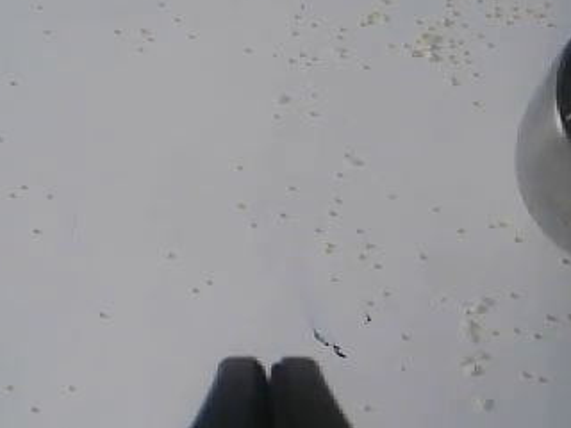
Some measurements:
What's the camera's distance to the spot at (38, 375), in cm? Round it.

Close to 32 centimetres.

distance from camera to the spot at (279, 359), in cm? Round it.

I'd estimate 31 centimetres.

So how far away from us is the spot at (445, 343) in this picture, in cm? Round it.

Roughly 31 centimetres from the viewpoint.

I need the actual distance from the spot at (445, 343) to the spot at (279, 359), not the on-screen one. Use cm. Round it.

Looks like 6 centimetres.

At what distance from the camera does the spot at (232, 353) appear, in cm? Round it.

I'd say 31 centimetres.

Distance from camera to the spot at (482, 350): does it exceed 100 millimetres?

yes

